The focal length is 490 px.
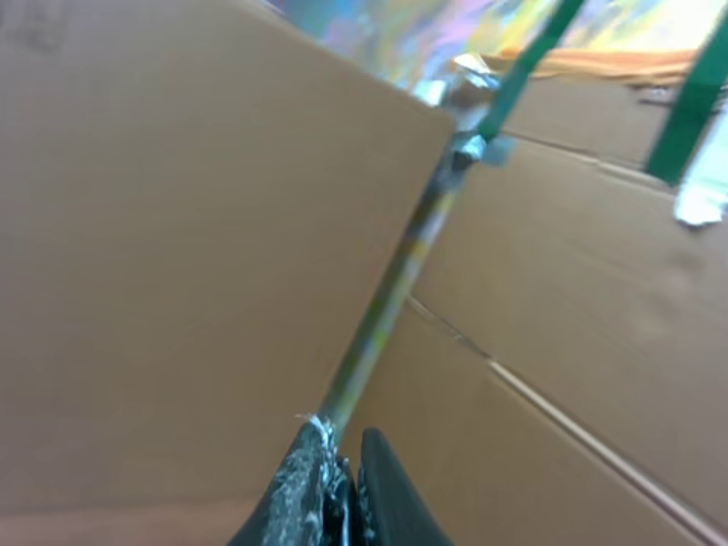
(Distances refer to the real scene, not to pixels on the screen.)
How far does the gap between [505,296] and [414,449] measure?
293 mm

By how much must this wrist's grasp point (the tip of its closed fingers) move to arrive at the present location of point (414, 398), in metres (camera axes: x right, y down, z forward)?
(0.084, 0.169, 0.707)

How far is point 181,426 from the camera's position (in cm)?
73.1

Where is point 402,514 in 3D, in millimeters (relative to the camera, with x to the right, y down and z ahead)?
(5, 31, 62)

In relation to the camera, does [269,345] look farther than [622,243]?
Yes

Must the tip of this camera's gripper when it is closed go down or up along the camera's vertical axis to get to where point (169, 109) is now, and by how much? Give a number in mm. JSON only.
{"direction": "up", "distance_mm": 217}

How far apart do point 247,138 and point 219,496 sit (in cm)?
58.9

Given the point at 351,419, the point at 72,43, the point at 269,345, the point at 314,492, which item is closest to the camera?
the point at 314,492

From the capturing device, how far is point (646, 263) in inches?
21.59

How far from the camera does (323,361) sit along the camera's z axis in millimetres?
799

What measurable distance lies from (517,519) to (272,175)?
0.544 meters

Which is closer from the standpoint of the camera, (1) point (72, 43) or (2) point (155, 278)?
(1) point (72, 43)

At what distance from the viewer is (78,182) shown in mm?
536

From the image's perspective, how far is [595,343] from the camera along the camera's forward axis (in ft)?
1.916

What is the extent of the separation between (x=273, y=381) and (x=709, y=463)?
1.835ft

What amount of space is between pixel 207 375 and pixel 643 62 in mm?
700

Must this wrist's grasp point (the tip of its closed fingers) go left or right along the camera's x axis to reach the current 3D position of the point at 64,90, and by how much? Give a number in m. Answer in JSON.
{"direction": "left", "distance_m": 0.306}

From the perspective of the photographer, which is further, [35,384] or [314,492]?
[35,384]

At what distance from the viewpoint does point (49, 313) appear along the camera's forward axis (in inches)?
22.83

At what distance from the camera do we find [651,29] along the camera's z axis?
2.038 feet

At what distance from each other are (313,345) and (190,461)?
0.871 feet

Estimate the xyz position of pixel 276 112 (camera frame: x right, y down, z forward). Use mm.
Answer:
(-107, -195, 596)

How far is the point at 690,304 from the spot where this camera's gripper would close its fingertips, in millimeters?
535

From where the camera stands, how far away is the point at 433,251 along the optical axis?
806 millimetres

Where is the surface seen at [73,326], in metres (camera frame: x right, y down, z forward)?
(-0.360, 0.067, 0.599)

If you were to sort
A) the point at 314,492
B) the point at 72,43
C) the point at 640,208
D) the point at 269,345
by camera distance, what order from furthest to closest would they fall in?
the point at 269,345
the point at 640,208
the point at 72,43
the point at 314,492

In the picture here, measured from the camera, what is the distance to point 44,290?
22.35 inches
